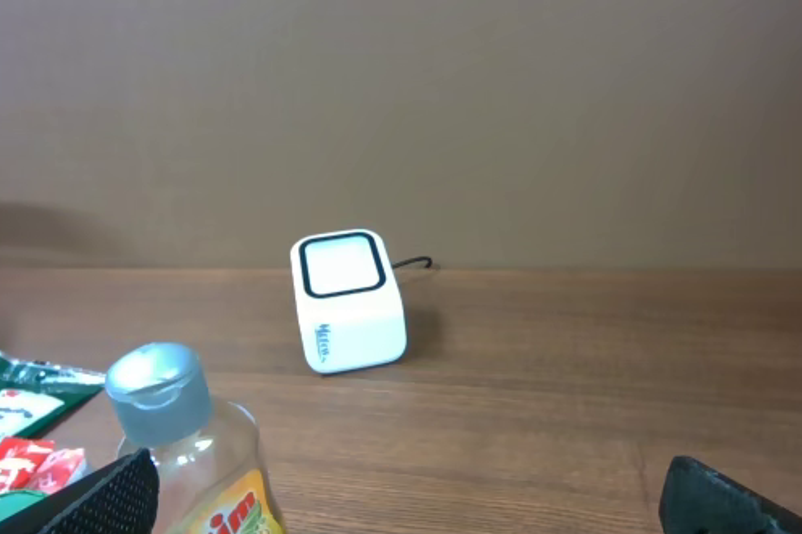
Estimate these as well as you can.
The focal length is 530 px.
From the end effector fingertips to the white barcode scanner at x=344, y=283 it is 0.374 m.
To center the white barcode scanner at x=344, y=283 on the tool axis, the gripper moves 0.060 m to the left and 0.116 m down.
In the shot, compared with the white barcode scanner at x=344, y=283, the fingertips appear lower.
